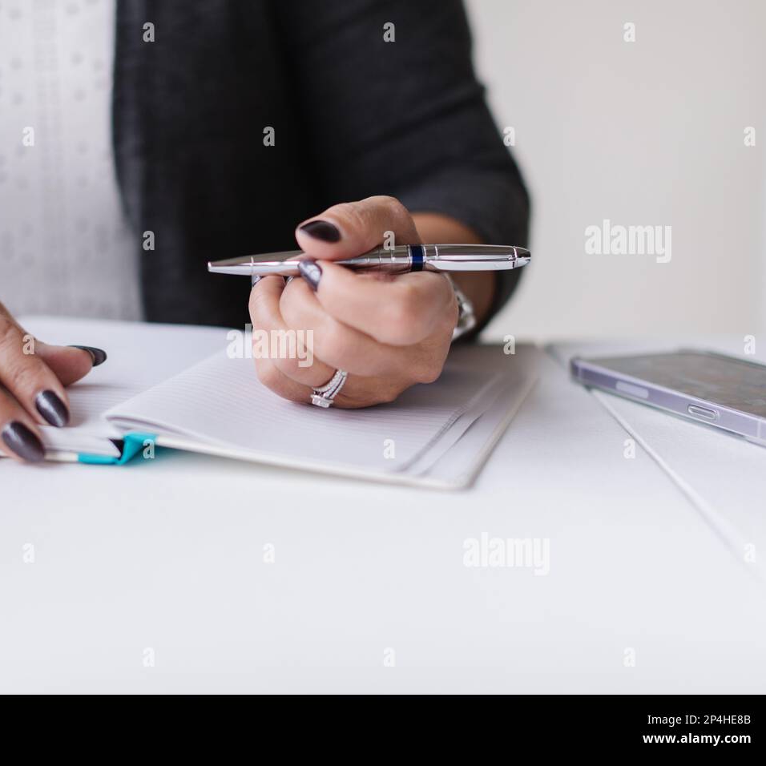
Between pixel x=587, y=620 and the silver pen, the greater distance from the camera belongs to the silver pen.
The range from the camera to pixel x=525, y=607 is thirty-five centimetres.
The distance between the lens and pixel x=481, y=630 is thirty-four centimetres.
